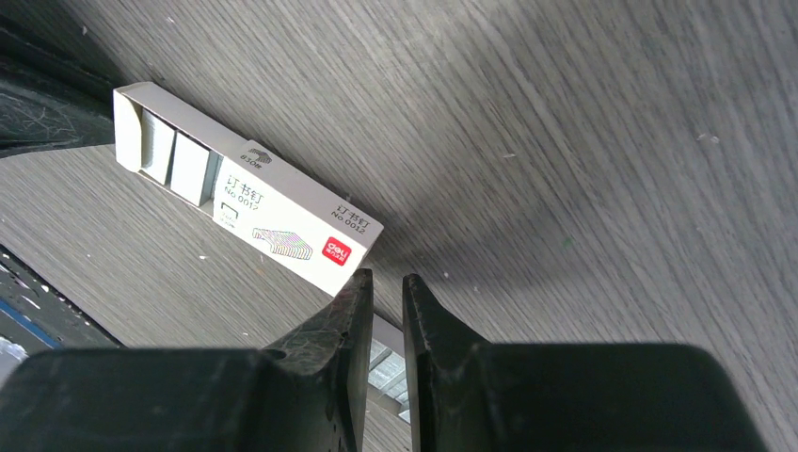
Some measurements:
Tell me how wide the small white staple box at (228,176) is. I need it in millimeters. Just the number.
30
